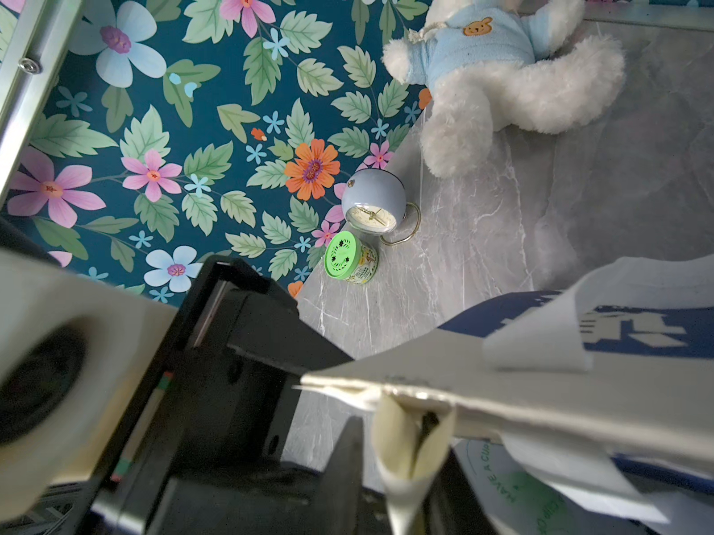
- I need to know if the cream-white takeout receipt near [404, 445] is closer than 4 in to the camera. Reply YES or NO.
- YES
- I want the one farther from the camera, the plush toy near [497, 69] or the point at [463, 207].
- the point at [463, 207]
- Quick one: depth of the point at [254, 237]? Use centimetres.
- around 56.0 cm
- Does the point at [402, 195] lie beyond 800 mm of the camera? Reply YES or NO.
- NO
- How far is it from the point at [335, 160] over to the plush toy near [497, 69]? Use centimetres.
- around 30.1 cm
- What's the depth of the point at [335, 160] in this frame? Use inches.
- around 21.0 in
